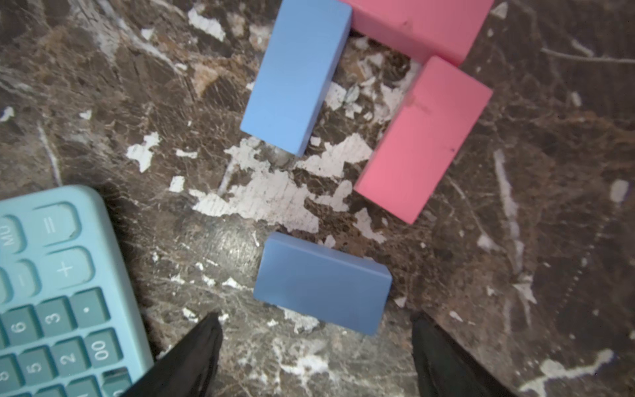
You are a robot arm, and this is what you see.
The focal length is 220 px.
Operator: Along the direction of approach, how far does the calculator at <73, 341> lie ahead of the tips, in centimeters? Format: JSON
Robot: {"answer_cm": 1.0}
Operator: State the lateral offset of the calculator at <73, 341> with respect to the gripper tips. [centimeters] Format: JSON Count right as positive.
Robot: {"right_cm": -12.9}
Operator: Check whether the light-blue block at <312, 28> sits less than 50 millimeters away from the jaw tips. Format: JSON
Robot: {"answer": false}
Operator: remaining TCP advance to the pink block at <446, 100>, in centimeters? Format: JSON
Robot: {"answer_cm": 3.6}
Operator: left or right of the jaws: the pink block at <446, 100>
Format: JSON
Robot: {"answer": "right"}
